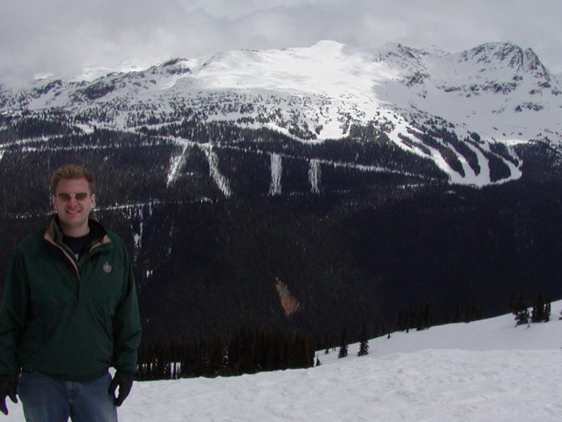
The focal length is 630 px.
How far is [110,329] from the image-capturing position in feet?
20.1

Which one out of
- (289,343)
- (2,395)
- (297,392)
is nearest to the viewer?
(2,395)

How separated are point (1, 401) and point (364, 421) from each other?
7.31 m

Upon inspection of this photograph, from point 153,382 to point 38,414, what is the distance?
516 inches

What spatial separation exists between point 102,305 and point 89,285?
23 cm

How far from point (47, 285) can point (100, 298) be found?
487 mm

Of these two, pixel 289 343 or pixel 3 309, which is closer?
pixel 3 309

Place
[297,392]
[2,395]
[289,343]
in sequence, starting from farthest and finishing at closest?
[289,343] > [297,392] > [2,395]

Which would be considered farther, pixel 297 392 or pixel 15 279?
pixel 297 392

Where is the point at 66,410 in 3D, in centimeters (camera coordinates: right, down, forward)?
(-208, 193, 604)

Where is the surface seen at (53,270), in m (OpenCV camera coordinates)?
(-2.11, 0.56, 5.85)

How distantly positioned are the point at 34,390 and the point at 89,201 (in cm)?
186

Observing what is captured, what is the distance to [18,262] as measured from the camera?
5.83m

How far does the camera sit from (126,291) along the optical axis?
20.5 ft

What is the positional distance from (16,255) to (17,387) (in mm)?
1302

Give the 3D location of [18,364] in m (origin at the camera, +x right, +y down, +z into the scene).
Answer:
(-2.50, 1.47, 5.97)

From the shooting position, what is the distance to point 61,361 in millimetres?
5843

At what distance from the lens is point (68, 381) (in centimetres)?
594

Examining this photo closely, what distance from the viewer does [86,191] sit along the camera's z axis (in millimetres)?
6021

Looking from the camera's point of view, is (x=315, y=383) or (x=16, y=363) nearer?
(x=16, y=363)

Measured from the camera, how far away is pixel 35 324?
5.85 m

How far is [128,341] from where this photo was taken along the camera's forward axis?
621cm

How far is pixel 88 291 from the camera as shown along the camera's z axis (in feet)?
19.3
